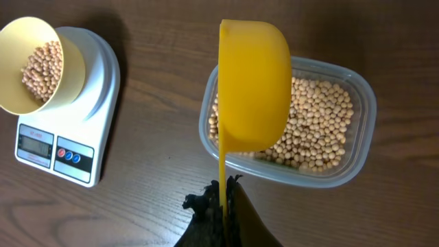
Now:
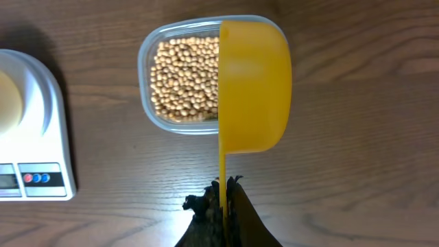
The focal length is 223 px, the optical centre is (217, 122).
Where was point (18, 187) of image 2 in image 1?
[49, 158]
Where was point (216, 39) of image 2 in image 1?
[293, 79]
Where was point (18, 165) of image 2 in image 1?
[57, 137]
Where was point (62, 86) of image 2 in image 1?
[123, 76]
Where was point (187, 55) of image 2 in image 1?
hidden
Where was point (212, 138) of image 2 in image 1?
[252, 176]
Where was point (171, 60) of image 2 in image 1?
hidden
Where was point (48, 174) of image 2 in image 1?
[80, 156]
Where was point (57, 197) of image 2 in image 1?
[80, 181]
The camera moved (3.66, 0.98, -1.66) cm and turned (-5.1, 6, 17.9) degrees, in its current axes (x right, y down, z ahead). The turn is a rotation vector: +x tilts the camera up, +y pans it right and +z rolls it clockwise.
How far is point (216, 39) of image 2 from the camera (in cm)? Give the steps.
Same point in image 1: (293, 79)
Lens distortion: small
Without the rotation = (293, 79) rotated by (5.1, -6, -17.9) degrees = (250, 42)
Shift in x = 250 - 216 = 34 px
Pixels from centre = 250 - 217 = 33 px
Depth = (focal length * move right - pixels from centre * move ahead) / shift = (223 * 3.66 - 33 * (-1.66)) / 34 = (816.18 - (-54.78)) / 34 = 870.96 / 34 = 25.6 cm
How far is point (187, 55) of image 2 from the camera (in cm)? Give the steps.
Same point in image 1: hidden, so can't triangulate
Estimated depth ≈ 25.3 cm
